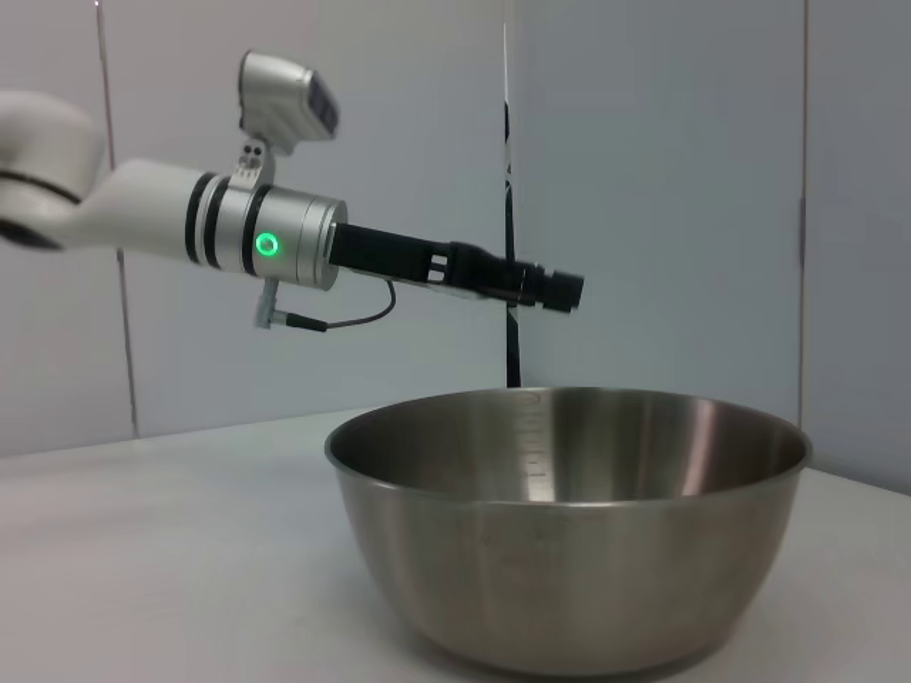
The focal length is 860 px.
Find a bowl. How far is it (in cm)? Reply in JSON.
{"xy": [555, 532], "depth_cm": 31.0}
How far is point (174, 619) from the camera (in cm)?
43.7
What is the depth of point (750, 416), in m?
0.432
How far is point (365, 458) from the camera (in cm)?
44.7
